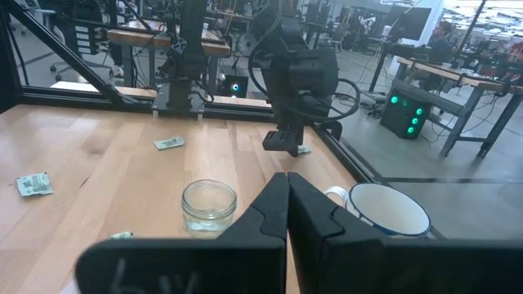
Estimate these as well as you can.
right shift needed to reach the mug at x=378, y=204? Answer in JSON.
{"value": true}
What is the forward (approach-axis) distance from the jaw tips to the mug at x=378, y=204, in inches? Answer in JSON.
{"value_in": 6.7}
